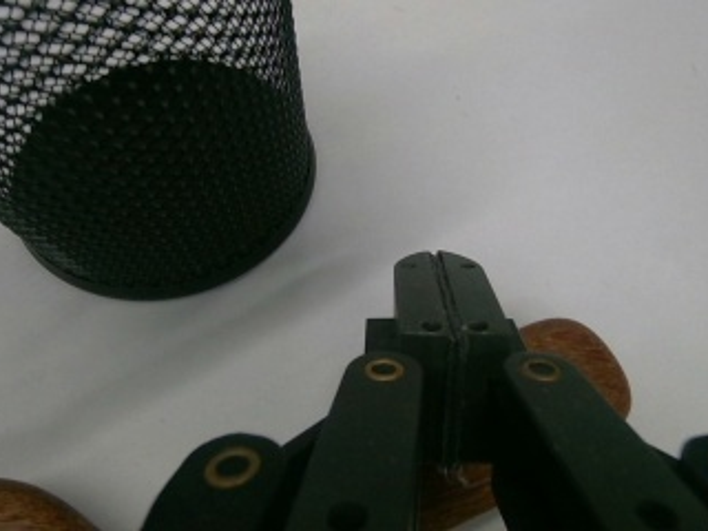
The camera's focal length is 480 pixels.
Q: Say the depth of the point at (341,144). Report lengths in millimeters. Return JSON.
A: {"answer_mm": 152}
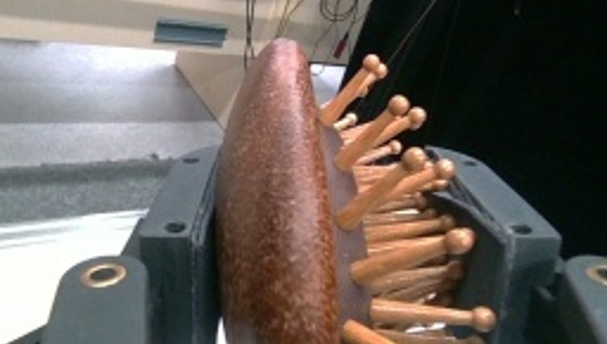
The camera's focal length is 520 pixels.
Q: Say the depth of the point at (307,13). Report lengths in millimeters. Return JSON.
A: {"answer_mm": 1561}
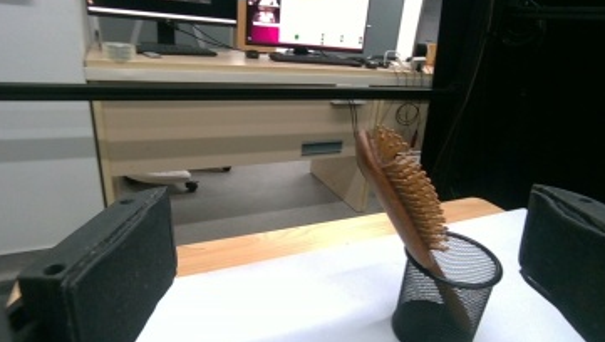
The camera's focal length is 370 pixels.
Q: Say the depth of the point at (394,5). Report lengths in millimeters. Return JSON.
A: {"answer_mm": 4477}
